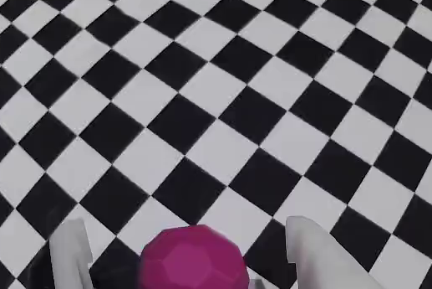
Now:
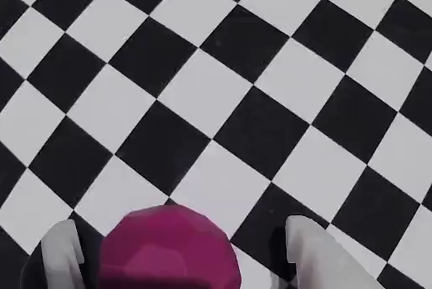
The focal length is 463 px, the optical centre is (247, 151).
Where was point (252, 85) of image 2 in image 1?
[258, 146]
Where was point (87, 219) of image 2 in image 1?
[126, 244]
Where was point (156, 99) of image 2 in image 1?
[184, 155]
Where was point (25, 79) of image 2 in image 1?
[77, 135]
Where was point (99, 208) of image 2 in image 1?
[138, 235]
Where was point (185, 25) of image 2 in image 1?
[207, 101]
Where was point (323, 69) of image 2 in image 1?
[312, 135]
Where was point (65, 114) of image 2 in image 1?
[111, 164]
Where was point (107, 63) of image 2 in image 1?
[146, 127]
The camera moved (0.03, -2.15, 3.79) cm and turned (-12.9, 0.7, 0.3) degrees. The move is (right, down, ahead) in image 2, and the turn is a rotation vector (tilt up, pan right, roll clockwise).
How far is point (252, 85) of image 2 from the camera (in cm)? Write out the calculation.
Match in image 1: (258, 146)
Lens distortion: small
With the camera's turn undone = (258, 146) rotated by (12.9, -0.7, -0.3) degrees = (252, 40)
Parallax in y = 40 - 85 = -45 px
Pixels from centre = 40 - 151 = -111 px
Depth = (focal length * move down - pixels from centre * move ahead) / parallax = (463 * (-2.15) - (-111) * 3.79) / (-45) = (-995.45 - (-420.69)) / (-45) = -574.76 / (-45) = 12.8 cm
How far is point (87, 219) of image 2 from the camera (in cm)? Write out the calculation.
Match in image 1: (126, 244)
Lens distortion: too large to triangulate
Estimated depth: about 12.0 cm
